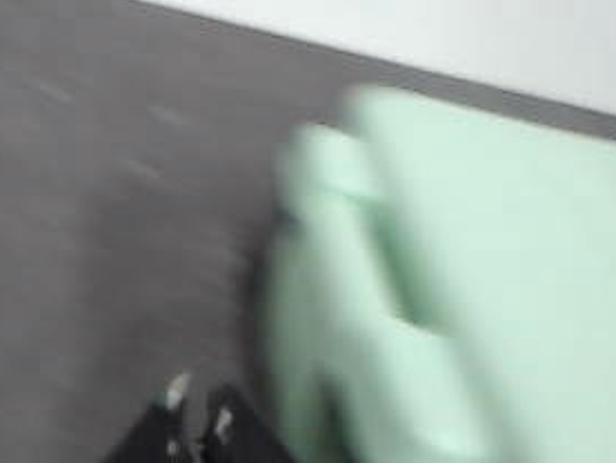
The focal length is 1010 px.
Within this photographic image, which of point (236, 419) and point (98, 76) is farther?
point (98, 76)

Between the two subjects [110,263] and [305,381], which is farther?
[110,263]

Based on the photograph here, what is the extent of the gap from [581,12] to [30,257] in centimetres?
52.9

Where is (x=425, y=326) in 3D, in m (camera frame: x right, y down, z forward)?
(0.033, 0.026, 0.292)

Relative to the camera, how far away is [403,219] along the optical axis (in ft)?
1.094

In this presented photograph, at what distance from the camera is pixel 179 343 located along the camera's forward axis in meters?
0.373

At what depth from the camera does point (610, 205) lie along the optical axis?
388 mm

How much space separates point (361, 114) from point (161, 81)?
0.217 m

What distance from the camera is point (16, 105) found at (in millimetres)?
495

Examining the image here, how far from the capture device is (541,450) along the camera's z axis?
0.244m

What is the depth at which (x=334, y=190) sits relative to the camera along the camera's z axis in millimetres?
353

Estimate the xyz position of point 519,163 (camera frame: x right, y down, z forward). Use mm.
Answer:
(81, -26, 399)

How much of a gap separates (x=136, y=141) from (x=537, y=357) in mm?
282

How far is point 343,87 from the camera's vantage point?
67.4 cm

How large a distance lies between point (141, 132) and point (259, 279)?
130 mm

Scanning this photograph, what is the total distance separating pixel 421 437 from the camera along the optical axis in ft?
0.809
